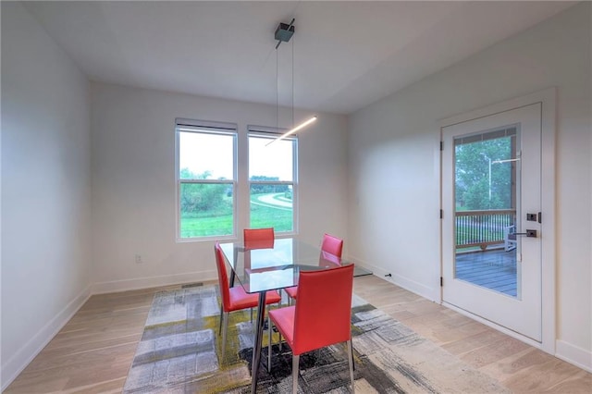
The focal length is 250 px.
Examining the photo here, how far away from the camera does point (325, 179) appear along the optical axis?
15.3 ft

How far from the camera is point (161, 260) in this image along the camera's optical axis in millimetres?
3648

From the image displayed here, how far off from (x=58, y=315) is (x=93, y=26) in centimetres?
273

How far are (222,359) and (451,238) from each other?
8.72 feet

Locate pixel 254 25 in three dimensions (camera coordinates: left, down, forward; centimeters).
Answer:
(36, -151, 223)

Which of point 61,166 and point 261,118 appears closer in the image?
point 61,166

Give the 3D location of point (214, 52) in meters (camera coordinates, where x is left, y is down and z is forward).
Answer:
(0.85, -1.50, 2.63)

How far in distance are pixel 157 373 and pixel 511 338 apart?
9.88 feet

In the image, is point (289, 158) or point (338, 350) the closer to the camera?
point (338, 350)

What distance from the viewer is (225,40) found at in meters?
2.43

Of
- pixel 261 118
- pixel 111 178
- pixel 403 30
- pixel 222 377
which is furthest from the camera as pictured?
pixel 261 118

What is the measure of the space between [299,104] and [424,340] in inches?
141

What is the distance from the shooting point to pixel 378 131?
402 cm

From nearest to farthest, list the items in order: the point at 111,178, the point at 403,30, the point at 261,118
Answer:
1. the point at 403,30
2. the point at 111,178
3. the point at 261,118

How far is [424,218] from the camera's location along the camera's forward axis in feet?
10.6

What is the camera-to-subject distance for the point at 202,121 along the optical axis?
3.82 meters

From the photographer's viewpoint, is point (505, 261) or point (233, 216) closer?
point (505, 261)

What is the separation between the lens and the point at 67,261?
272 cm

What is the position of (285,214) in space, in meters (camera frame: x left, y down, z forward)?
(0.19, 0.30, 4.45)

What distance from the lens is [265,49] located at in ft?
8.48

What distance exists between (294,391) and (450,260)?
236 centimetres

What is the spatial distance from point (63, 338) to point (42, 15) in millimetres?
2810

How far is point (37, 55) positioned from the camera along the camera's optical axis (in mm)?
2186
